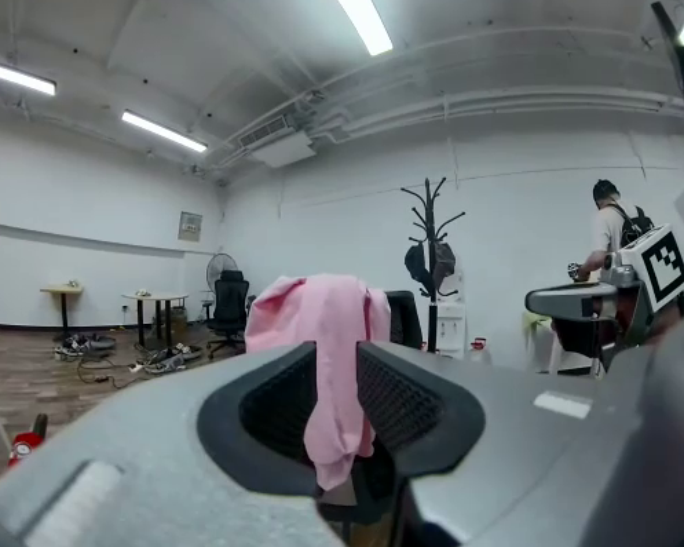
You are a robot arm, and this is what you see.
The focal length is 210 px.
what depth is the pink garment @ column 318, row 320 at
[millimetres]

301

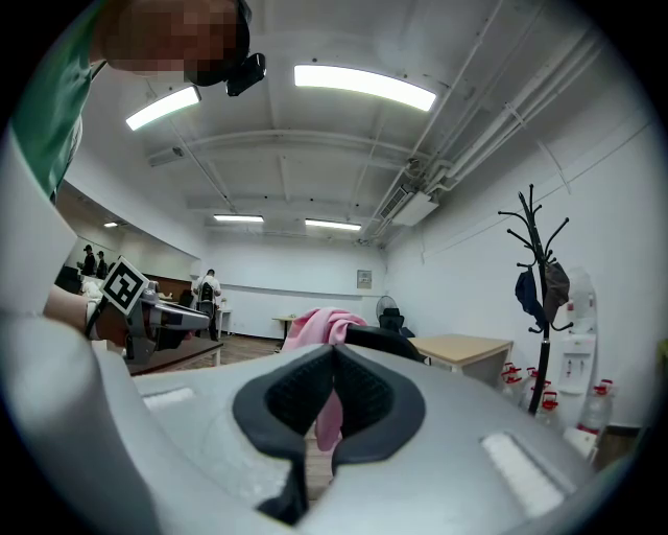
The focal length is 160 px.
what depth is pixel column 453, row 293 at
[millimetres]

2178

